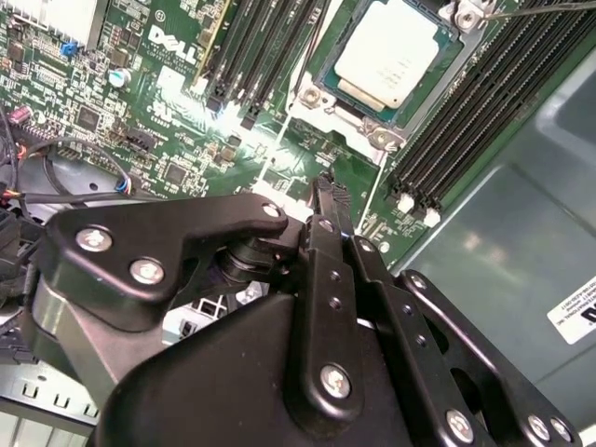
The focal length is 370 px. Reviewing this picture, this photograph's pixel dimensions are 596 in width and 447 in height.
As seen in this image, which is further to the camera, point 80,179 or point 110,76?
point 80,179

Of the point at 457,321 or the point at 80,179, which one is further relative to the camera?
the point at 80,179

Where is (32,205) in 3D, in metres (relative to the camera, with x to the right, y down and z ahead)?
(-0.186, -0.011, 0.256)

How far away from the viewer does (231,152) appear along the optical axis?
8.77 inches

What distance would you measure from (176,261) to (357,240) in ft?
0.231

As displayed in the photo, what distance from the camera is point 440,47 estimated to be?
18.4cm

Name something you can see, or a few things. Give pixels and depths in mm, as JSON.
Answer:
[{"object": "cpu", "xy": [391, 51], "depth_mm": 185}]

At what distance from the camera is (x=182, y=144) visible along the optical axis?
0.733 ft

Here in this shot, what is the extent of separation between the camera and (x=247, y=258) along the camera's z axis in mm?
110

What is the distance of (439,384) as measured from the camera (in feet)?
0.243

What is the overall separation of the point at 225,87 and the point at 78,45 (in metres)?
0.078

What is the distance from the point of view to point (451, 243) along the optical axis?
0.226 metres

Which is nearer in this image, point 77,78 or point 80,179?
point 77,78

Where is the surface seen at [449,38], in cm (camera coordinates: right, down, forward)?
(7.6, -9.2, 18.3)

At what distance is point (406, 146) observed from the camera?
220mm

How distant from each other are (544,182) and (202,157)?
18.8 centimetres

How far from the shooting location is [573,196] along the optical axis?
0.536 feet

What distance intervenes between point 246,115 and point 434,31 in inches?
4.07
